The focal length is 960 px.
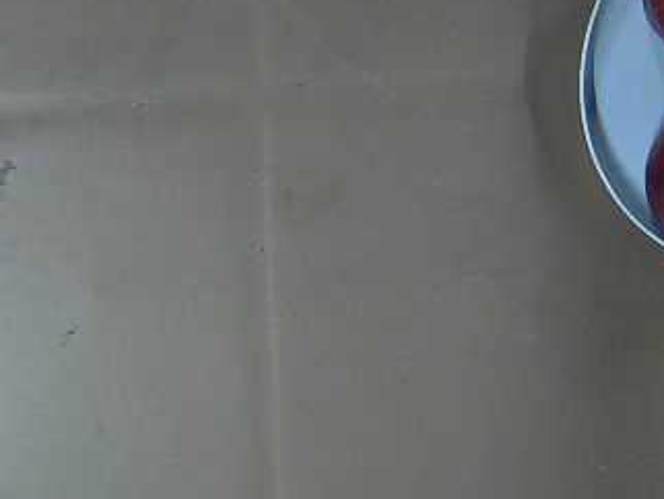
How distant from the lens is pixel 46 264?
0.442m

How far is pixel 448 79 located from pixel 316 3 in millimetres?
70

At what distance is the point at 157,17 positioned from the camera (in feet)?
1.393

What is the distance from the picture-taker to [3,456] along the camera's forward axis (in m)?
0.458

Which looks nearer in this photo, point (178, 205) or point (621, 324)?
point (178, 205)

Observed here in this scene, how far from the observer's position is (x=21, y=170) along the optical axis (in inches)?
16.99

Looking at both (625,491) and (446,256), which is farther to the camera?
(625,491)

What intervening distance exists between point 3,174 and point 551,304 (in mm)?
267

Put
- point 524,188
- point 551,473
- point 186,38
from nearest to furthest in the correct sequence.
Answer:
point 186,38
point 524,188
point 551,473

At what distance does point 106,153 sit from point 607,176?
0.749ft

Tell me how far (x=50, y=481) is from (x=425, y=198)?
0.751ft

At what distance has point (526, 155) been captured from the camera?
456 millimetres

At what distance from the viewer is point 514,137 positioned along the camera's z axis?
0.454m

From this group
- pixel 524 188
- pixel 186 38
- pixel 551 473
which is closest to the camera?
pixel 186 38

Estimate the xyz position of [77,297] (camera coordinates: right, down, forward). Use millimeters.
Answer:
(-121, 23, 446)

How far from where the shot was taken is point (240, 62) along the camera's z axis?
1.420 ft

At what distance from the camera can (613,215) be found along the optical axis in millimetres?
466

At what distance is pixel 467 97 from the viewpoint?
447 millimetres

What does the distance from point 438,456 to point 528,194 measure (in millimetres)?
136

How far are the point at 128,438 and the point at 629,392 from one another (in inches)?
9.73

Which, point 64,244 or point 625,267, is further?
point 625,267

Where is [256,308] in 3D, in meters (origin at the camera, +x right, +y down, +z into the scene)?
(-0.036, 0.028, 0.457)

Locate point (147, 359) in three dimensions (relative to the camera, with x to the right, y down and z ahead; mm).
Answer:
(-89, 53, 456)
